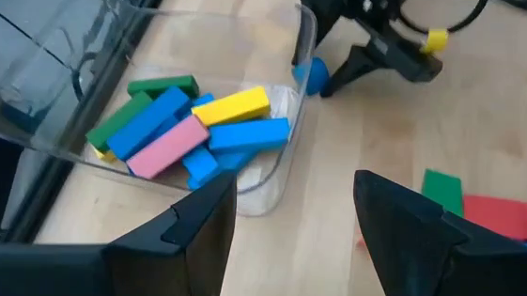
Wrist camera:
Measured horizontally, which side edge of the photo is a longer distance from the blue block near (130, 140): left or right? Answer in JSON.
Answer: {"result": "right"}
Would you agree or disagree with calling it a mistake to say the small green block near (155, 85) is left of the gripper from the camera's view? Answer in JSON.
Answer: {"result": "disagree"}
